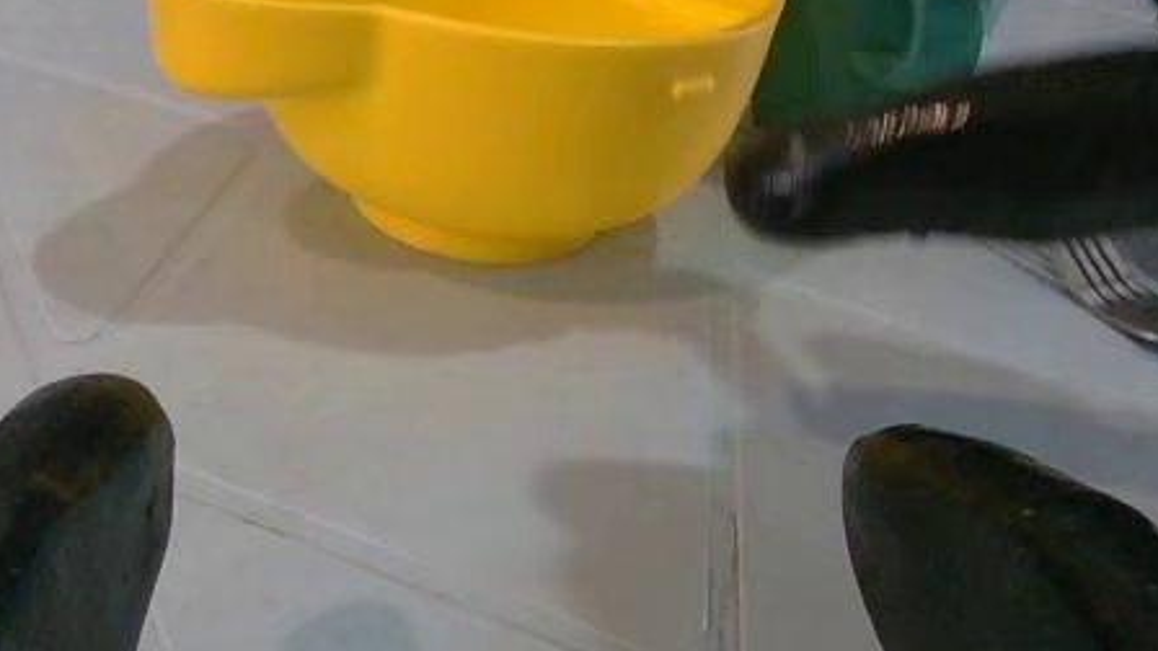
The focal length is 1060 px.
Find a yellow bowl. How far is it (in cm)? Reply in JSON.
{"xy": [513, 65], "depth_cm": 17.1}
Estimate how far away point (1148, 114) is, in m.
0.122
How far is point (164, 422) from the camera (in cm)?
10.1
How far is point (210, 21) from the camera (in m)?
0.172
